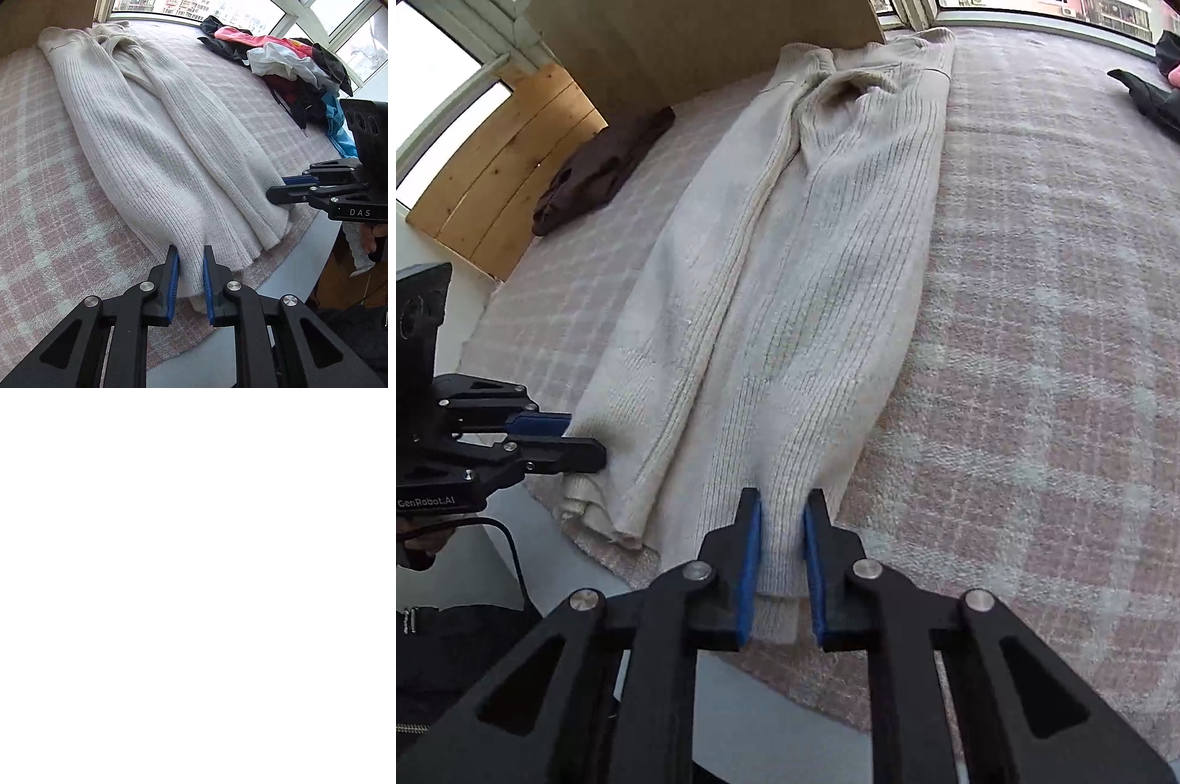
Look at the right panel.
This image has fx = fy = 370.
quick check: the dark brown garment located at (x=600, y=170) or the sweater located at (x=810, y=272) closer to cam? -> the sweater
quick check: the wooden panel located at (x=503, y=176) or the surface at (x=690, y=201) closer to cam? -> the surface at (x=690, y=201)
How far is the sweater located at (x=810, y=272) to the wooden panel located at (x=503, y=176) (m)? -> 0.741 m
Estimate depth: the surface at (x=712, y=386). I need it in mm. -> 185 mm
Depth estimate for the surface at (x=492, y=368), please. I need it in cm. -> 37.2 cm
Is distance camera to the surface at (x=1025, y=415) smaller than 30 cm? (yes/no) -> yes
